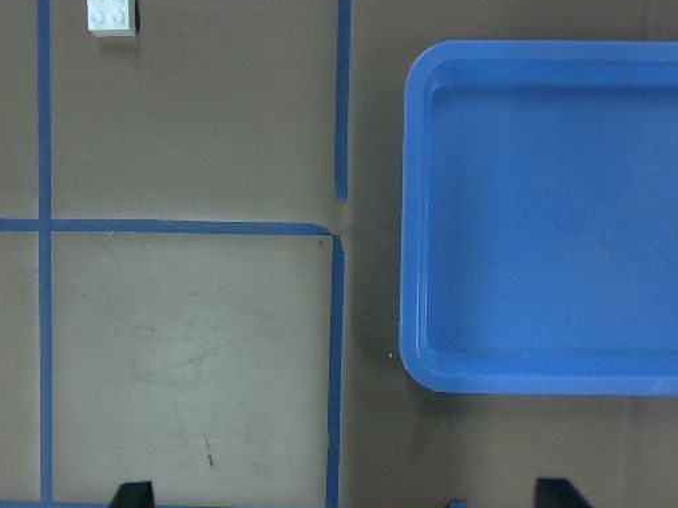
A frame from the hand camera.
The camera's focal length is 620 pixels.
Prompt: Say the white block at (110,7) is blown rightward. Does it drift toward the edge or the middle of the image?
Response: The middle.

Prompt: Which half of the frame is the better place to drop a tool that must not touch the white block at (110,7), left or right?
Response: Right.

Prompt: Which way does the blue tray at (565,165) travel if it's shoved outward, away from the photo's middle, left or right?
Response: Right.

